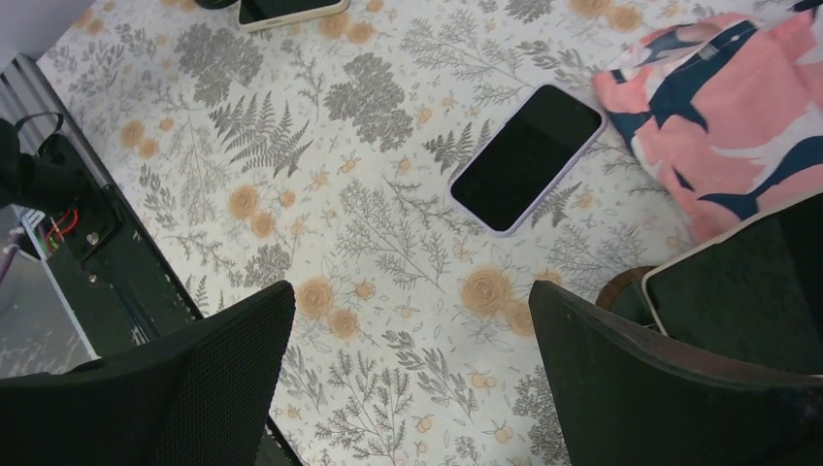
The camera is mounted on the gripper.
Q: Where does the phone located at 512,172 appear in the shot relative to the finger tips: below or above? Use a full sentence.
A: In the shot, the phone located at 512,172 is above the finger tips.
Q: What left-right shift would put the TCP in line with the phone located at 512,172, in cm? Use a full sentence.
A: The lateral offset of the phone located at 512,172 from the gripper fingertips is 9.1 centimetres right.
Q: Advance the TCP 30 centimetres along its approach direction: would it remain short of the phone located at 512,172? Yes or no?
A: no
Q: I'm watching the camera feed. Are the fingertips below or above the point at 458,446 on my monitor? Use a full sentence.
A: In the photo, the fingertips are above the point at 458,446.
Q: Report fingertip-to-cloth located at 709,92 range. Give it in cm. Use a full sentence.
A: The distance from the fingertips to the cloth located at 709,92 is 33.4 centimetres.
